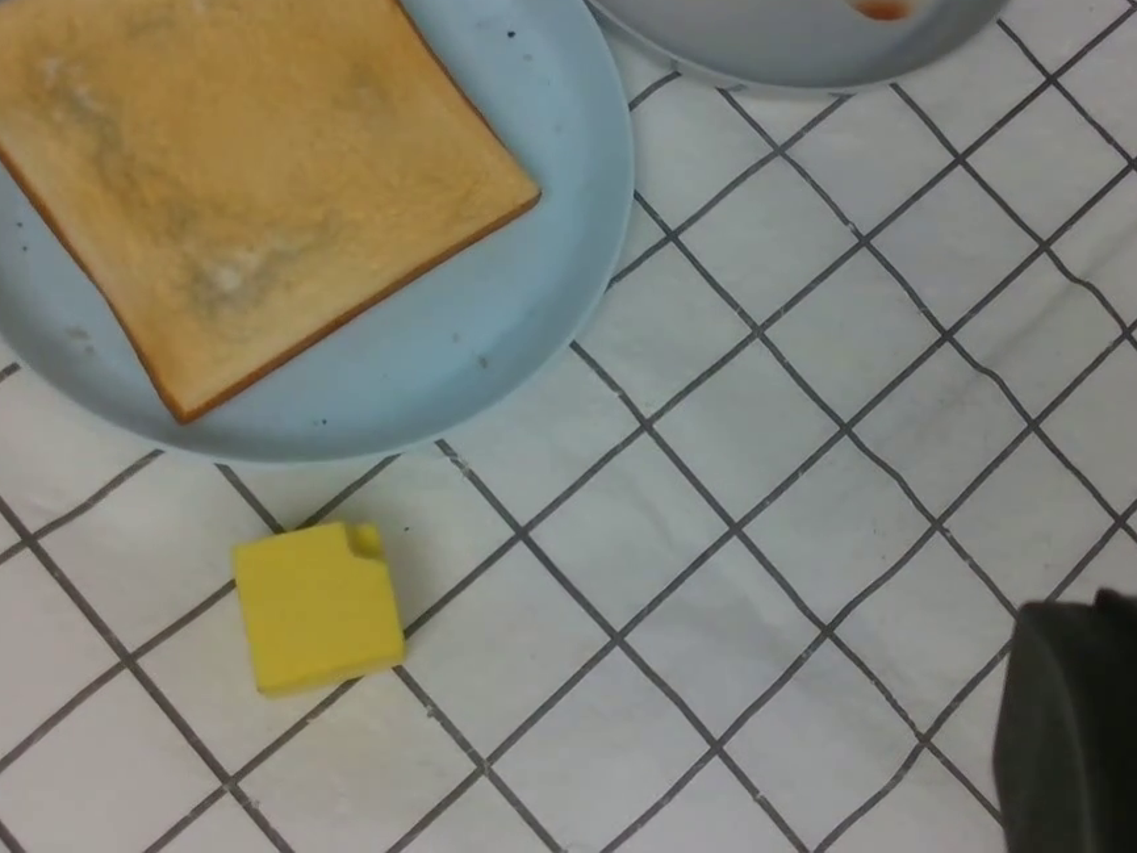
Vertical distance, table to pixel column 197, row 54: 0.026 metres
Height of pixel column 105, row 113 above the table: 0.027 metres
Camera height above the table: 0.331 metres
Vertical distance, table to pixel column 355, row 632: 0.033 metres
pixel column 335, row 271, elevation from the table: 0.019 metres
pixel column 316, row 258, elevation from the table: 0.020 metres
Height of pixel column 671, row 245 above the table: 0.000 metres
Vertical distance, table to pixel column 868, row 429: 0.000 metres
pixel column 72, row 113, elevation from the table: 0.028 metres
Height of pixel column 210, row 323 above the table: 0.020 metres
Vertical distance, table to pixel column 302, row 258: 0.020 metres
